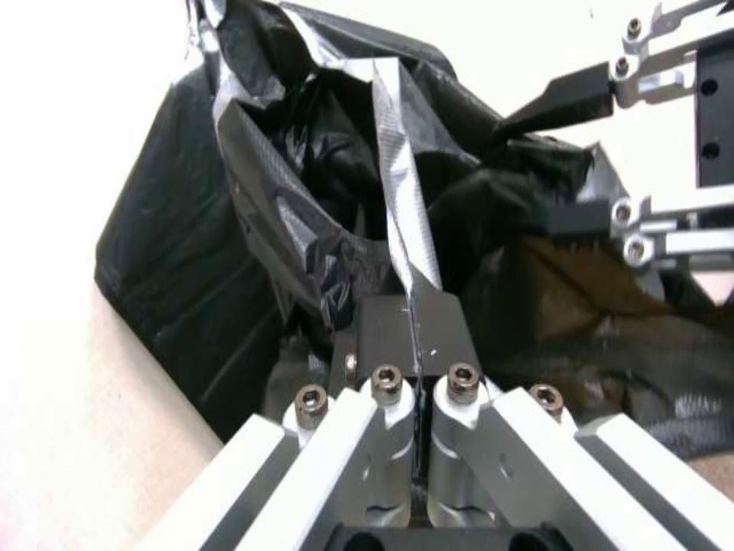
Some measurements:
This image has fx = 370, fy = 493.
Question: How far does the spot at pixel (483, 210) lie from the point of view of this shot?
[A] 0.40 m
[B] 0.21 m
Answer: [B]

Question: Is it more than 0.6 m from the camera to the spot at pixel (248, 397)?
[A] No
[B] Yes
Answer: [A]

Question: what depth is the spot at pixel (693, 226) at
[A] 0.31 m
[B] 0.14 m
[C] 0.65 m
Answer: [B]

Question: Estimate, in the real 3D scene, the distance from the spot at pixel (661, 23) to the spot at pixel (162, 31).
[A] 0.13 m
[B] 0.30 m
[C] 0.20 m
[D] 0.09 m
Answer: [B]

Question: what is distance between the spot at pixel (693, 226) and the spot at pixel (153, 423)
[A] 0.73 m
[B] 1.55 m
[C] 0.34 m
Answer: [C]

